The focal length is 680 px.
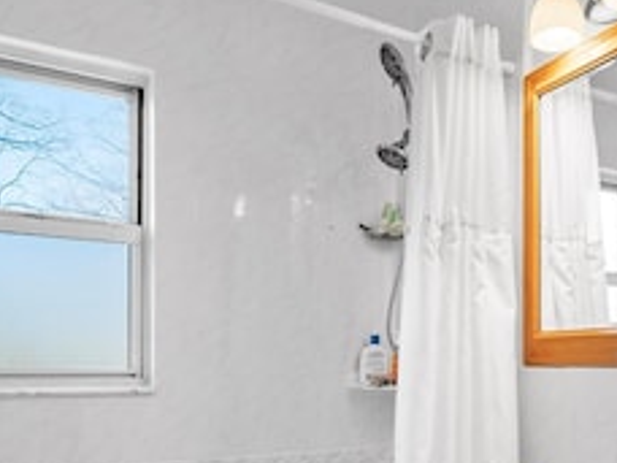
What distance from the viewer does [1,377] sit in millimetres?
2127

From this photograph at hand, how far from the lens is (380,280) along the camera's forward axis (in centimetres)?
240

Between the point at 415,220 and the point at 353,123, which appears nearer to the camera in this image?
the point at 415,220

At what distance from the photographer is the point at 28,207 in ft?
7.32

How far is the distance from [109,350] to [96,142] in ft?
2.04

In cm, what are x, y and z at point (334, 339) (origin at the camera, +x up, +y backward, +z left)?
(-37, -232, -10)

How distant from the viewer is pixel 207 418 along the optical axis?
2.15 metres

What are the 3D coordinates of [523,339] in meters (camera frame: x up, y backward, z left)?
(-0.28, -1.68, -0.56)

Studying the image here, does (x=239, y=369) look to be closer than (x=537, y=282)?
No

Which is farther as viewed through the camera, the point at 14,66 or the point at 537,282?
the point at 14,66

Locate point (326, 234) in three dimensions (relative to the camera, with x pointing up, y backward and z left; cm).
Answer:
(-2, -236, -8)

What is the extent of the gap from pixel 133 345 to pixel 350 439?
0.74m

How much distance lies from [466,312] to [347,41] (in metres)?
1.23

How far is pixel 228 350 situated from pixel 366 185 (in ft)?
2.40

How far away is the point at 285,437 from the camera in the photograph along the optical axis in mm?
2215

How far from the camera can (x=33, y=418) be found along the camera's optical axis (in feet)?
6.64

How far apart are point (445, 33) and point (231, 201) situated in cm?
85

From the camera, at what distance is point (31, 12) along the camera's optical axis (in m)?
2.22

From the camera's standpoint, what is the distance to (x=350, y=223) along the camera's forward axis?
2.40 m

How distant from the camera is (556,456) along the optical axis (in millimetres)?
1510

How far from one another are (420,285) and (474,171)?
30cm
